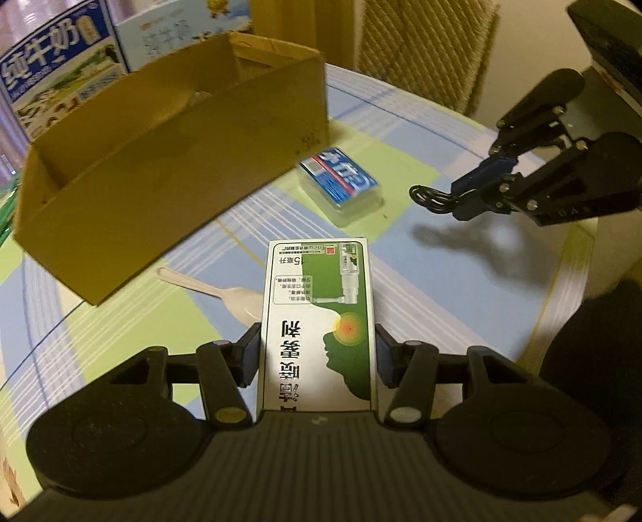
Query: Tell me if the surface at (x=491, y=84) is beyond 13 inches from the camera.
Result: Yes.
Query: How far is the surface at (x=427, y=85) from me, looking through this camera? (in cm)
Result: 77 centimeters.
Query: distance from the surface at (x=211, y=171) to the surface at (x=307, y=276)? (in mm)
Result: 181 millimeters.
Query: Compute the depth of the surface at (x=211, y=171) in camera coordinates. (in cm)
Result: 26 centimeters.
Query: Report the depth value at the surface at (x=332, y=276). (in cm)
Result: 14 centimeters.
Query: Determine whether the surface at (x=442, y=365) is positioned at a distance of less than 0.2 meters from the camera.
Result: Yes.
